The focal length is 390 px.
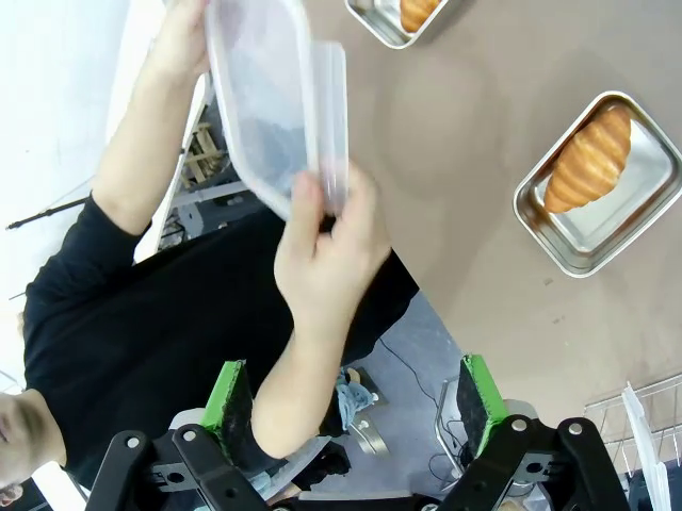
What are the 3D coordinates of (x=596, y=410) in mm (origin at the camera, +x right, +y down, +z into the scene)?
(374, 224, 446)

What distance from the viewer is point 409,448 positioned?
2.223m

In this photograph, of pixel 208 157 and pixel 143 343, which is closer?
pixel 143 343

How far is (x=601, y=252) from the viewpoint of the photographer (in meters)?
0.376

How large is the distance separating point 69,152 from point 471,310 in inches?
82.25

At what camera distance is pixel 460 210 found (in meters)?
0.498

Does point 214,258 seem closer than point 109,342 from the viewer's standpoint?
No

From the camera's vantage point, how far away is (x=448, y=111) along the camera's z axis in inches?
17.96

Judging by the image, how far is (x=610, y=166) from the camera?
31.5cm

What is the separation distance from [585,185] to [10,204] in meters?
2.450

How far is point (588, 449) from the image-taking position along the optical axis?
0.075 m

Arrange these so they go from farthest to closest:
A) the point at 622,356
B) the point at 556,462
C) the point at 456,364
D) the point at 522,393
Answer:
the point at 456,364, the point at 522,393, the point at 622,356, the point at 556,462

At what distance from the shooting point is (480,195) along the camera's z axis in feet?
1.549

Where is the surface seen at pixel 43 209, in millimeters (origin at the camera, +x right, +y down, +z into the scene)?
(-1770, -287, 1803)

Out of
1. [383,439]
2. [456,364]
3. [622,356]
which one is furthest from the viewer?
[383,439]

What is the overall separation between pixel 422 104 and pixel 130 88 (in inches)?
42.17

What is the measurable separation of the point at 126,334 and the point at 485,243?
1.623ft

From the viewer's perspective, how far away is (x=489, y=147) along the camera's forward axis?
439 millimetres

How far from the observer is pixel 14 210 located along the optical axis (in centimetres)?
162.8

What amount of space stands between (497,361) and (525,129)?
340 millimetres

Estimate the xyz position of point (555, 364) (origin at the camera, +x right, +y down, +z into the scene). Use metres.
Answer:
(0.305, 0.152, 0.474)

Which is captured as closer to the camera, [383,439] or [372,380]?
[372,380]

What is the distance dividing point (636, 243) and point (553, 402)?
0.908 ft
